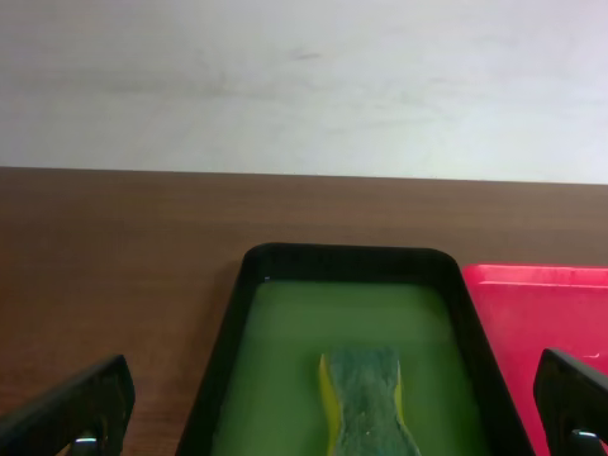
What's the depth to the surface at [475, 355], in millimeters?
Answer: 292 mm or so.
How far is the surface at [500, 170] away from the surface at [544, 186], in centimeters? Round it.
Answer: Straight line: 7 cm.
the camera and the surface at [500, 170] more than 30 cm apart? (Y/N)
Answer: Y
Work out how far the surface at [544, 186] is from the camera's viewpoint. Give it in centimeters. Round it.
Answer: Roughly 59 cm.
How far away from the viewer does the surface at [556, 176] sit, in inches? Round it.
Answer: That's 24 in.
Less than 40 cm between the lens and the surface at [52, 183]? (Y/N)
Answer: N
